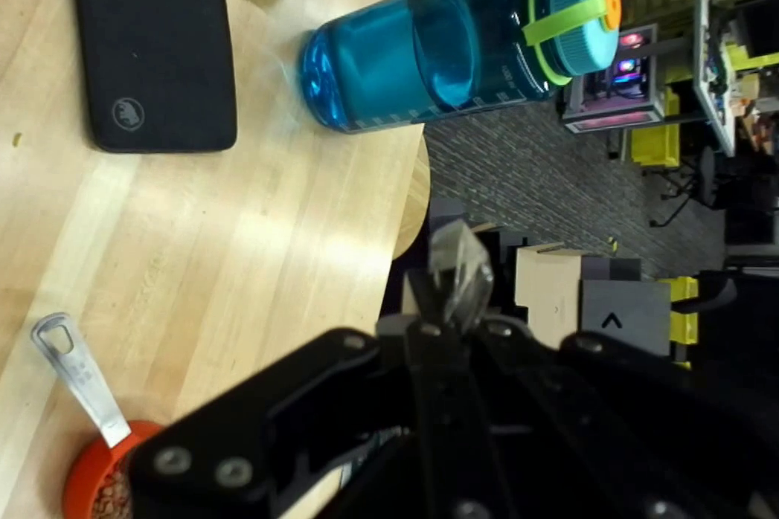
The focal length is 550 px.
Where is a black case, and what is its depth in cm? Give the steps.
Pixel: (154, 25)
Edges: (85, 70), (232, 62)
Size in the image = √((232 − 85)² + (70 − 62)²) = 147 px
True size ≈ 9.1 cm
Distance = focal length × true size ÷ size in the image = 550 × 9.1 ÷ 147 = 34.0 cm
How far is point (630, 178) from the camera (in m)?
3.745
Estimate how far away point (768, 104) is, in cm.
346.0
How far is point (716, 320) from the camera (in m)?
3.708
